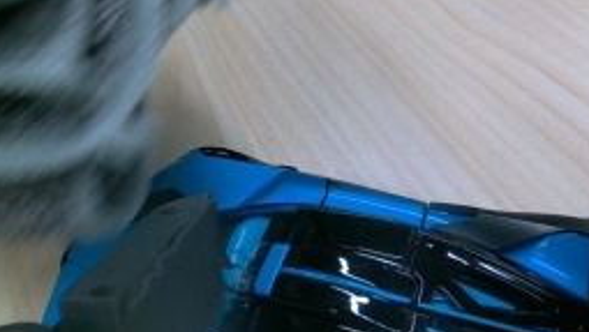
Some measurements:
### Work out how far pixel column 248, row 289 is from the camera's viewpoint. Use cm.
9.0

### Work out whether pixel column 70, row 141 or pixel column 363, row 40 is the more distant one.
pixel column 363, row 40

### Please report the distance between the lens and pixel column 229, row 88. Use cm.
18.8

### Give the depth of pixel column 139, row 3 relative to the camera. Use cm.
9.6

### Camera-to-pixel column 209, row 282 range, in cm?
8.6

